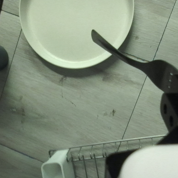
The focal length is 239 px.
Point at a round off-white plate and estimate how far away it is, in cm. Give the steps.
Pixel: (77, 12)
Edges: (20, 21), (132, 21)
Size in the image = 132 - 20 = 112 px
Actual size ~ 24.8 cm
Distance from the camera = focal length * actual size / size in the image = 239 * 24.8 / 112 = 52.9 cm
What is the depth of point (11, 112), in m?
0.585
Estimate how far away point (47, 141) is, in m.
0.577
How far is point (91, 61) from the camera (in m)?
0.529
